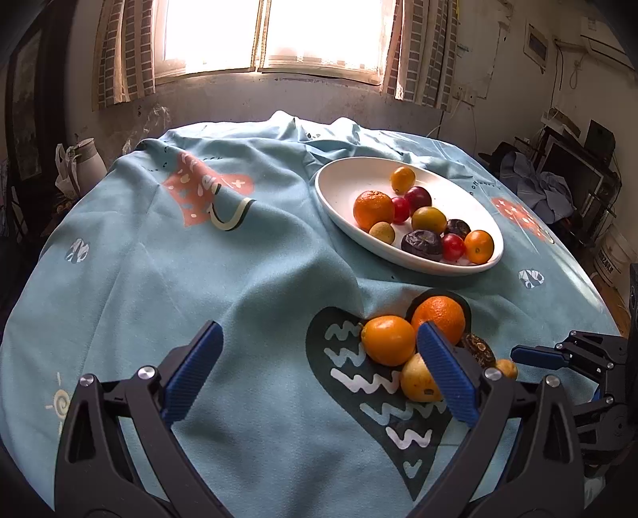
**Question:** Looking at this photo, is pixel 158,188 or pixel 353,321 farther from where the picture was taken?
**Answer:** Pixel 158,188.

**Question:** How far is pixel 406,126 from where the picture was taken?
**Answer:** Around 41.0 inches.

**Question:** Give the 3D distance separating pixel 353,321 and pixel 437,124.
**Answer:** Around 49.2 inches.

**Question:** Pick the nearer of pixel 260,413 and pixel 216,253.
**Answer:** Pixel 260,413.

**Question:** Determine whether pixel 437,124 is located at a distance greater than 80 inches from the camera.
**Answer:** No.

